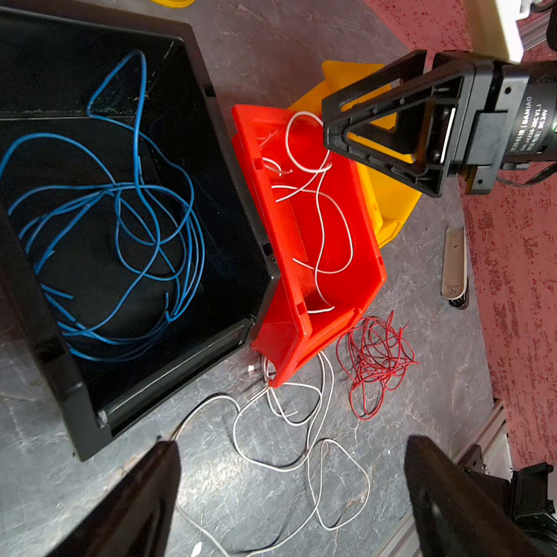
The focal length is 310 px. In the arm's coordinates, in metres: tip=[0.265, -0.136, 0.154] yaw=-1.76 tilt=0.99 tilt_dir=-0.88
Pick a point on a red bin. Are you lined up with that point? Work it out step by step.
Red bin: pixel (297, 331)
Spot straight below the gripper: (153, 410)
Error right in the image ~ 0.073 m
Error up in the image ~ 0.043 m
Image right, in the arm's axes = (cos(yaw), sin(yaw)) = (cos(-1.76), sin(-1.76)) = (-0.188, -0.982)
Image up, in the arm's axes = (-sin(yaw), cos(yaw)) = (0.982, -0.188)
Move = error right * image right + error up * image up = 0.073 * (-0.188, -0.982) + 0.043 * (0.982, -0.188) = (0.029, -0.080) m
New position = tip + move = (0.265, -0.136) + (0.029, -0.080) = (0.294, -0.216) m
Length of the move = sqrt(0.029**2 + (-0.080)**2) = 0.085 m
Lined up (within 0.02 m)? 0.085 >= 0.02, so no
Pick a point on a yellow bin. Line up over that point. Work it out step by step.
Yellow bin: pixel (396, 210)
Spot straight below the gripper: (153, 410)
Error right in the image ~ 0.271 m
Error up in the image ~ 0.192 m
Image right, in the arm's axes = (cos(yaw), sin(yaw)) = (cos(-1.76), sin(-1.76)) = (-0.188, -0.982)
Image up, in the arm's axes = (-sin(yaw), cos(yaw)) = (0.982, -0.188)
Move = error right * image right + error up * image up = 0.271 * (-0.188, -0.982) + 0.192 * (0.982, -0.188) = (0.138, -0.302) m
New position = tip + move = (0.265, -0.136) + (0.138, -0.302) = (0.403, -0.438) m
Length of the move = sqrt(0.138**2 + (-0.302)**2) = 0.332 m
Lined up before the move (within 0.02 m)? 0.332 >= 0.02, so no
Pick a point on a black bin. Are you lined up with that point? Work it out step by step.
Black bin: pixel (0, 70)
Spot straight below the gripper: (153, 410)
Error right in the image ~ -0.086 m
Error up in the image ~ 0.144 m
Image right, in the arm's axes = (cos(yaw), sin(yaw)) = (cos(-1.76), sin(-1.76)) = (-0.188, -0.982)
Image up, in the arm's axes = (-sin(yaw), cos(yaw)) = (0.982, -0.188)
Move = error right * image right + error up * image up = -0.086 * (-0.188, -0.982) + 0.144 * (0.982, -0.188) = (0.158, 0.057) m
New position = tip + move = (0.265, -0.136) + (0.158, 0.057) = (0.423, -0.079) m
Length of the move = sqrt(0.158**2 + 0.057**2) = 0.168 m
Lined up (within 0.02 m)? 0.168 >= 0.02, so no
